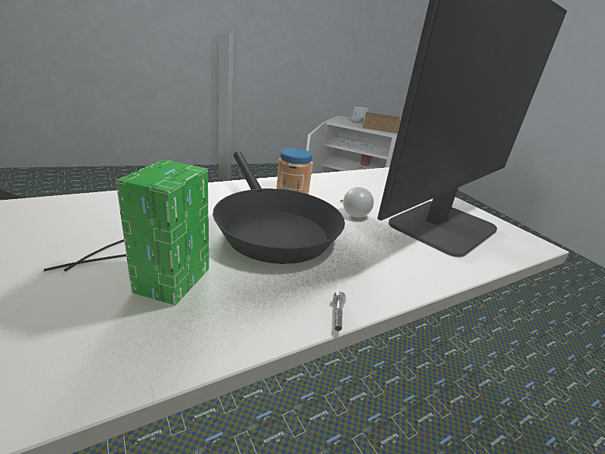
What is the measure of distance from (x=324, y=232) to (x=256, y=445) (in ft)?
2.575

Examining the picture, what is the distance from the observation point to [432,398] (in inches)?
50.88

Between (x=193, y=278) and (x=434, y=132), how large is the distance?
0.425 meters

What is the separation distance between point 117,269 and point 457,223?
0.677m

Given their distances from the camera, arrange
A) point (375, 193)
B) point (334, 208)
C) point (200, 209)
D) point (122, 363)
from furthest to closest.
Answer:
point (375, 193) → point (334, 208) → point (200, 209) → point (122, 363)

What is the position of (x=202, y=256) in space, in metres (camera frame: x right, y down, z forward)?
(-0.146, 0.042, 0.510)

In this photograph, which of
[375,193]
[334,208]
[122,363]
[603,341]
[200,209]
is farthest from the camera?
[603,341]

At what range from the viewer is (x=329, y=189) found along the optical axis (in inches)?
35.50

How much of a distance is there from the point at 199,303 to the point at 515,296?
1.975 meters

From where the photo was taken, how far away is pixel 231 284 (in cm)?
51.9

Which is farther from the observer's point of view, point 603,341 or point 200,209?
point 603,341

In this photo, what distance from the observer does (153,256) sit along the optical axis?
437 millimetres

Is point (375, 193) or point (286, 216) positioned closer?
point (286, 216)

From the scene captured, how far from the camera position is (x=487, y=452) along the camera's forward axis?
44.77 inches

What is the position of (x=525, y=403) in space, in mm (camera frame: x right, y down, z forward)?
(841, 664, 1319)

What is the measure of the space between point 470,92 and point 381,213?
255mm

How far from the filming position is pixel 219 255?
582 mm

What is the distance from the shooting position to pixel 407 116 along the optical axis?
473 mm

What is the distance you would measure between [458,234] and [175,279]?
1.854 ft

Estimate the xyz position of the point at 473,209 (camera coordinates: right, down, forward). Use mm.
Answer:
(433, -43, 891)

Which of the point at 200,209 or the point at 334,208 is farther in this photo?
the point at 334,208

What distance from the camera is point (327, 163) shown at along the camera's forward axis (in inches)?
90.25

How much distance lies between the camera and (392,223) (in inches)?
29.27
